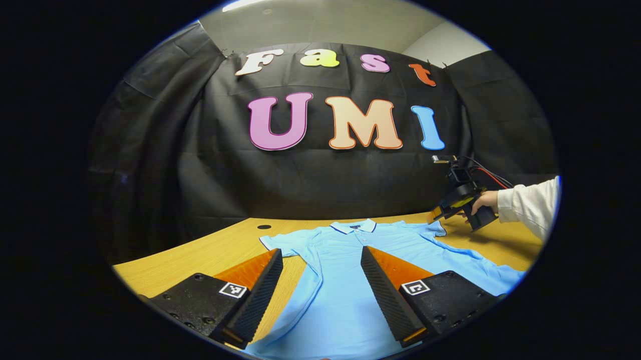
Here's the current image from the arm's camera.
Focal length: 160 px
Ranking pixel <252, 200> and pixel <296, 304> by depth, the farther comes out as pixel <252, 200>.
Ranking pixel <287, 195> and pixel <306, 258> by depth, the farther comes out as pixel <287, 195>.
Measured from the camera, pixel <366, 71> is 27 inches away.
